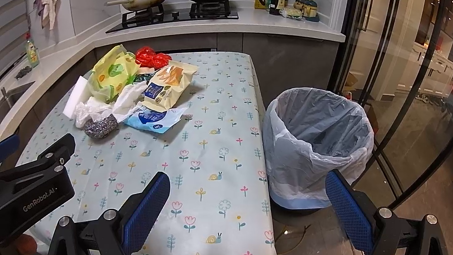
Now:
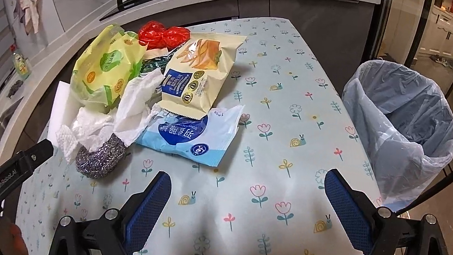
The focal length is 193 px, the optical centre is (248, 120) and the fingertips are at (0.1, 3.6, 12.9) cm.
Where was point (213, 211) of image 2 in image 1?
[157, 160]
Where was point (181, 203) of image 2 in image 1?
[141, 155]
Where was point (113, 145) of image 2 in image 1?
[110, 120]
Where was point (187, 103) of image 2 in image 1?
[157, 104]
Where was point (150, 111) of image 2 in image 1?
[135, 105]
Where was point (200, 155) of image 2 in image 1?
[156, 129]
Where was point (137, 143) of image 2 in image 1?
[124, 123]
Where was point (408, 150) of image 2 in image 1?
[295, 145]
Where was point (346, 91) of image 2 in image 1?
[268, 108]
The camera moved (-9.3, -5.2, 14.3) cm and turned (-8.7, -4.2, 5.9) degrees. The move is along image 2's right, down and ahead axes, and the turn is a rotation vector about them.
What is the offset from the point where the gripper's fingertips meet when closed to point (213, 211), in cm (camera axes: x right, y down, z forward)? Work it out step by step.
Same point in image 1: (157, 160)
Lens distortion: large, but it has little effect on this depth
Without the rotation = (157, 160) rotated by (8.7, 4.2, -5.9) degrees = (178, 137)
Shift in y = 137 - 211 = -74 px
Pixels from centre = 137 - 120 = 17 px
Depth = (focal length * move down - pixels from centre * move ahead) / shift = (193 * (-5.2) - 17 * 14.3) / (-74) = (-1003.6 - 243.1) / (-74) = -1246.7 / (-74) = 16.8 cm
Right of the camera ≈ -3.4 cm
Down from the camera ≈ 8.8 cm
Offset = (right, down, depth) - fingertips = (-3.4, 8.8, 16.8) - (0.1, 3.6, 12.9) = (-3.5, 5.2, 3.9) cm
Between the fingers? no
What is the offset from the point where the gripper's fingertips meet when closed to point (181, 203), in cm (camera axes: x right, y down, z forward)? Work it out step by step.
Same point in image 1: (141, 155)
Lens distortion: large, but it has little effect on this depth
Without the rotation = (141, 155) rotated by (8.7, 4.2, -5.9) degrees = (163, 134)
Shift in y = 134 - 203 = -69 px
Pixels from centre = 134 - 120 = 14 px
Depth = (focal length * move down - pixels from centre * move ahead) / shift = (193 * (-5.2) - 14 * 14.3) / (-69) = (-1003.6 - 200.2) / (-69) = -1203.8 / (-69) = 17.4 cm
Right of the camera ≈ -6.8 cm
Down from the camera ≈ 8.5 cm
Offset = (right, down, depth) - fingertips = (-6.8, 8.5, 17.4) - (0.1, 3.6, 12.9) = (-6.9, 4.9, 4.5) cm
Between the fingers? no
